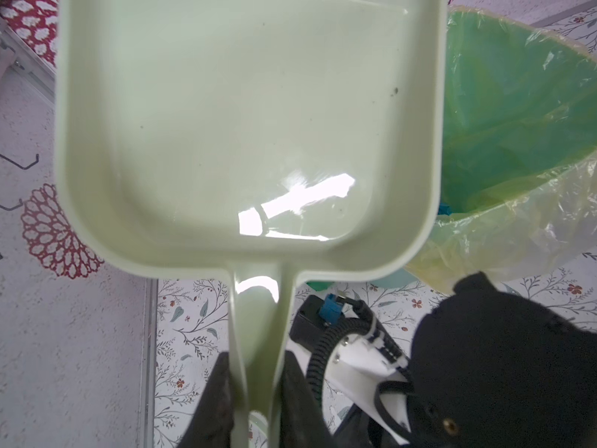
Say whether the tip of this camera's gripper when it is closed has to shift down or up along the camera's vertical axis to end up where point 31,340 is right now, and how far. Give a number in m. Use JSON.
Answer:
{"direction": "down", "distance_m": 0.106}

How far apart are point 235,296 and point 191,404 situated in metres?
0.46

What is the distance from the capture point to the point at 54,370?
0.32 metres

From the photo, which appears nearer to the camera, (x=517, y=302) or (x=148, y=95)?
(x=148, y=95)

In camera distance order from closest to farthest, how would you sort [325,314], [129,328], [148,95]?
[148,95] < [325,314] < [129,328]

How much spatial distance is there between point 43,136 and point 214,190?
21.43 inches

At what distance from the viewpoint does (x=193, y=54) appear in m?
0.09

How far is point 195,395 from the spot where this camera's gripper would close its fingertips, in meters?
0.42

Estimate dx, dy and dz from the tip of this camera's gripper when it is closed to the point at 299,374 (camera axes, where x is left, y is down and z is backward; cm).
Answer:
(-1.7, -0.6, 1.1)

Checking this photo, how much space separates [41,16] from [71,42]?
0.53 meters

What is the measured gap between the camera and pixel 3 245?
28.9 cm

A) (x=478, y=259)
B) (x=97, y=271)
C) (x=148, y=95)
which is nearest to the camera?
(x=148, y=95)

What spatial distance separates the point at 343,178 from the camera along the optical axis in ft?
0.35

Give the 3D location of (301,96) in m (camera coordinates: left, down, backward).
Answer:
(0.000, -0.048, -0.102)

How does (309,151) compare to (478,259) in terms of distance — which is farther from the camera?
(478,259)

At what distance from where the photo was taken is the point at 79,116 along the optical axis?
67mm

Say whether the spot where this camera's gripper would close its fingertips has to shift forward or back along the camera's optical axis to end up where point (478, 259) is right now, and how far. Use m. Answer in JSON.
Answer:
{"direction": "forward", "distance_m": 0.133}

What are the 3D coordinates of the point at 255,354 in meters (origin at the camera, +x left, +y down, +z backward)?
(0.014, 0.038, -0.077)

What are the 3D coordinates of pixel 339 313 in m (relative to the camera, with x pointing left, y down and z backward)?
(-0.027, 0.061, -0.189)

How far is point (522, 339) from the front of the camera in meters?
0.10

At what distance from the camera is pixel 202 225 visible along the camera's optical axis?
0.09 meters

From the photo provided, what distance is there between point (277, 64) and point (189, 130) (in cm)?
4.2

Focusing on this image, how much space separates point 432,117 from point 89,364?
557 millimetres

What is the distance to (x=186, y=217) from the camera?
9.1 centimetres

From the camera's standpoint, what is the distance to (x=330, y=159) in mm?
107

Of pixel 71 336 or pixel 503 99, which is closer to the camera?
pixel 503 99

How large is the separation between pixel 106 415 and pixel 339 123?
1.857ft
